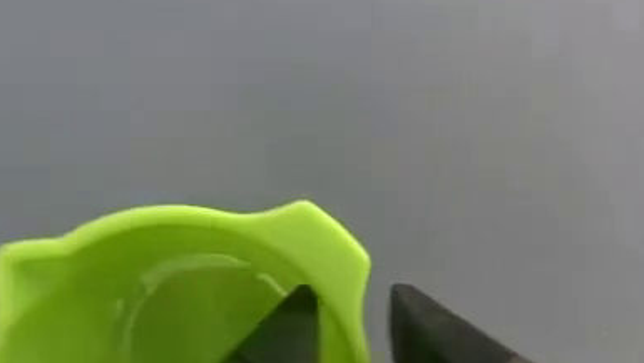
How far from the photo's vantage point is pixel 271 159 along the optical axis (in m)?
0.118

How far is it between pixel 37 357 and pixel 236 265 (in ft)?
0.126

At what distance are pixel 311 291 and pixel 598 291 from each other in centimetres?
6.6

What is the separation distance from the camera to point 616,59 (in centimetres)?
12.1

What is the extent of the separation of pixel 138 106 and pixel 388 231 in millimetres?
60

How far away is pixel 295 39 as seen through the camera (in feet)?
0.390

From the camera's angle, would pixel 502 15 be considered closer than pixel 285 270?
No

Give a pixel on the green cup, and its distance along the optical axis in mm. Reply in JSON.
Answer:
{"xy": [176, 362], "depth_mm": 108}

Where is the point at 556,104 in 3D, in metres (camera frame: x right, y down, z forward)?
(0.050, -0.016, 0.120)

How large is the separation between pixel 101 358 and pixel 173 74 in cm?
6.0

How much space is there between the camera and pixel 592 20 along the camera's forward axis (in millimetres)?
121

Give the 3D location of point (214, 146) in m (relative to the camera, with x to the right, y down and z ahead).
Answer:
(-0.023, -0.007, 0.117)

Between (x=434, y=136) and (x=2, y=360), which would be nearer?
(x=2, y=360)

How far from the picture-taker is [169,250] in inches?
4.01

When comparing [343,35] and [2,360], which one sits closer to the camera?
[2,360]

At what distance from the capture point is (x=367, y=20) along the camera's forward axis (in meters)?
0.120

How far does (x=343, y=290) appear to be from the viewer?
3.44 inches

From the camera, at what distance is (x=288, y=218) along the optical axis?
88mm
